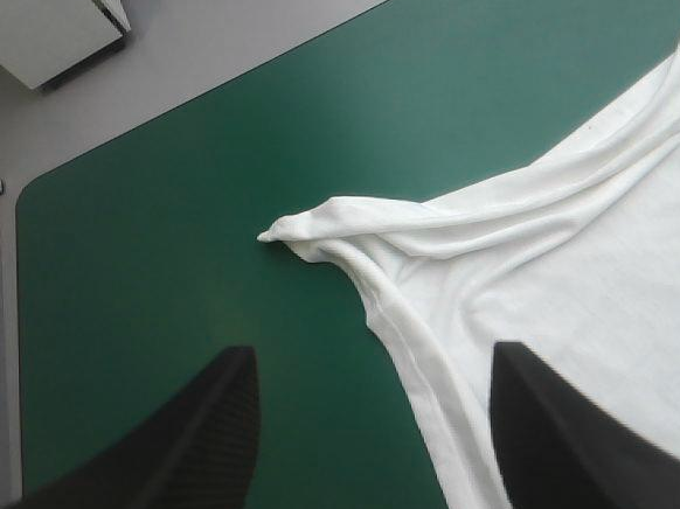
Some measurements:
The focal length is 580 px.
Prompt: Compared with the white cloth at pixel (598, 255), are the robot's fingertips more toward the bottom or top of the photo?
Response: bottom

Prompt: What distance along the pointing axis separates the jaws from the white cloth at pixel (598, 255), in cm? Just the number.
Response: 30.2

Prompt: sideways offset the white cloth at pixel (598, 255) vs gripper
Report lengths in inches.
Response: 6.9 right

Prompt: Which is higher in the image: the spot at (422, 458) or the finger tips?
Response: the finger tips

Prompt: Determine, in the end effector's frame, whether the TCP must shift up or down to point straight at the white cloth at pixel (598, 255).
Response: down

